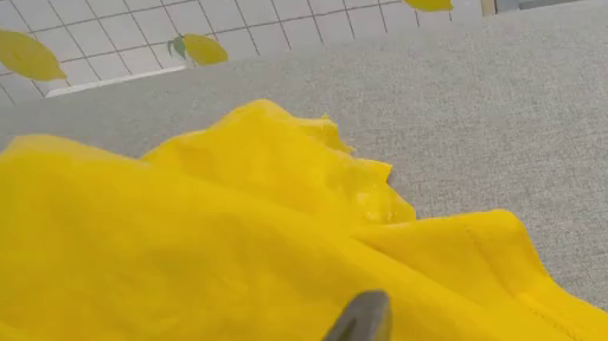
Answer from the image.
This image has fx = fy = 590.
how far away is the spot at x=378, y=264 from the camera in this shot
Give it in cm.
17.2 cm
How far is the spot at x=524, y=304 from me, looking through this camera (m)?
0.171 m
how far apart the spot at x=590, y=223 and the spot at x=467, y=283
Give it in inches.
2.7 in
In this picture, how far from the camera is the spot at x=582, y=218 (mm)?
212 mm
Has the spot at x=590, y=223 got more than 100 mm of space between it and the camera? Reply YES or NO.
YES
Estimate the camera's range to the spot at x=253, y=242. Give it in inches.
7.2 in
